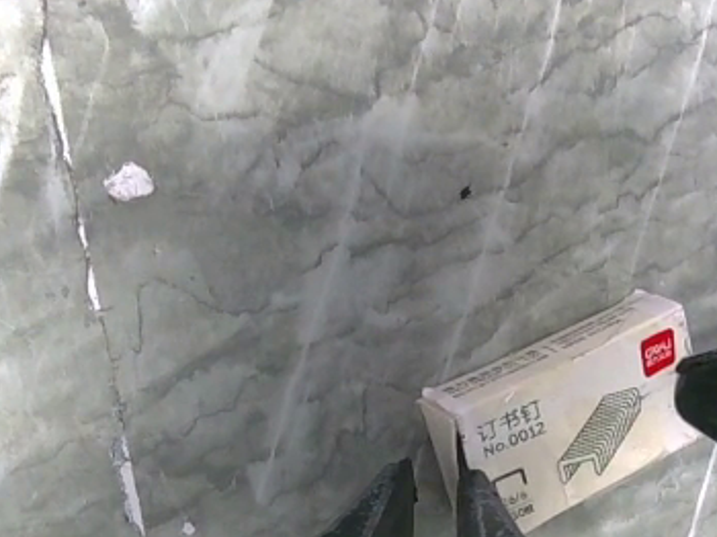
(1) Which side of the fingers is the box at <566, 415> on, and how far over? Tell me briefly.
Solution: For the box at <566, 415>: 2.5 centimeters to the right.
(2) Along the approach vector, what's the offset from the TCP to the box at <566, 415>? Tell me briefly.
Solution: I'd say 1.4 centimeters.
